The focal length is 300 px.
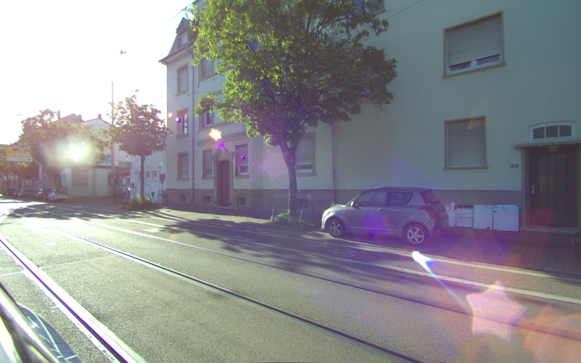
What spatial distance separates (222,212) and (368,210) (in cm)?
1077

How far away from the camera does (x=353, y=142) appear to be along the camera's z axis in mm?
13130

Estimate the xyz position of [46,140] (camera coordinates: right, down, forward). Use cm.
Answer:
(-2466, -402, 3113)

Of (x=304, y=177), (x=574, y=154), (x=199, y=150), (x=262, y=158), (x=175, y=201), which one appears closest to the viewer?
(x=574, y=154)

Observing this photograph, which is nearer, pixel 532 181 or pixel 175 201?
pixel 532 181

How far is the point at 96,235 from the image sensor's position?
9.93m

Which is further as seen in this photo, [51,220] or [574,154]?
[51,220]

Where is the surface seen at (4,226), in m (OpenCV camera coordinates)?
(-11.76, 1.85, 12.59)

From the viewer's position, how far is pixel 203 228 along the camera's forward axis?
11.7 m

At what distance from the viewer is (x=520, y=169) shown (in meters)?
9.17

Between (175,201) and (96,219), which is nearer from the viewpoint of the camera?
(96,219)

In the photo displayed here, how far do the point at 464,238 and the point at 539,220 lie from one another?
2839 mm

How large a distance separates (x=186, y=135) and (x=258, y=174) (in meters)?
8.78

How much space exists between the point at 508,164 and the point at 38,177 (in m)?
59.1

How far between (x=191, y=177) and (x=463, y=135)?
1710cm

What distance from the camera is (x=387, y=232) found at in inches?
326

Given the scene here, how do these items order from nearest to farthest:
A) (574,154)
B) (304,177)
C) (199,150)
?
(574,154) < (304,177) < (199,150)

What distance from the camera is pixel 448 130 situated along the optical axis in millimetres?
10629

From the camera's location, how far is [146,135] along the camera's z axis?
2034 centimetres

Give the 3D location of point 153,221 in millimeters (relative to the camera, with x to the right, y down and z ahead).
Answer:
(-6370, 1925, 14497)

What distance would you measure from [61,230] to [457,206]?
45.9 ft

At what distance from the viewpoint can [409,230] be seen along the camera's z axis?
7942 mm

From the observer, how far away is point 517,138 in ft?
30.3
